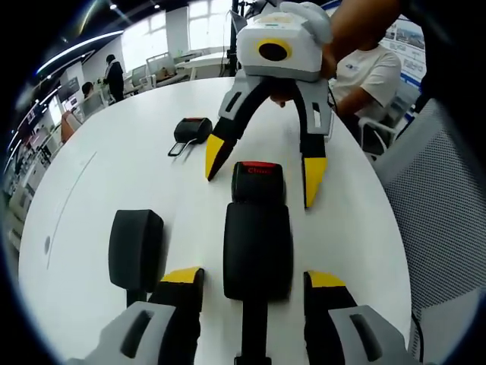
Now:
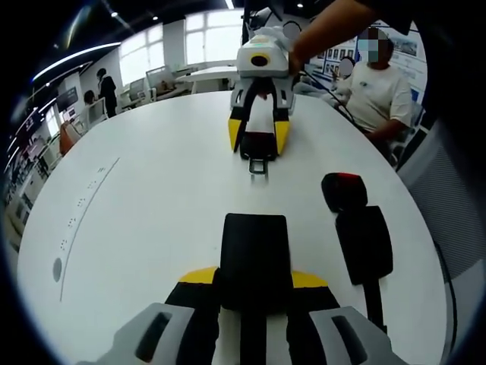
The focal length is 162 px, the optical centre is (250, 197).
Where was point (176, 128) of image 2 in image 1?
[142, 120]
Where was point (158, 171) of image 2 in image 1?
[114, 162]
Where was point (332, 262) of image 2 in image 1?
[214, 262]
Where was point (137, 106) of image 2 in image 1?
[138, 92]
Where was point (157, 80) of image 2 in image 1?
[158, 66]
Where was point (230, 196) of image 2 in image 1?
[149, 184]
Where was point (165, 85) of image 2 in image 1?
[166, 71]
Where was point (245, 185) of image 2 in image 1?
[164, 173]
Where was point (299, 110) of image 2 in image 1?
hidden
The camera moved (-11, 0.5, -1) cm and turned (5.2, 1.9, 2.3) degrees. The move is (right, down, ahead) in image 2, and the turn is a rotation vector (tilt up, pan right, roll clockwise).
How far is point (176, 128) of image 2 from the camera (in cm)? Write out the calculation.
Same point in image 1: (142, 120)
Lens distortion: too large to triangulate
Depth by eye: about 30.4 cm
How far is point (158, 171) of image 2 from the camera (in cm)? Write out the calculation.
Same point in image 1: (114, 162)
Lens distortion: too large to triangulate
Depth by eye: about 20.7 cm
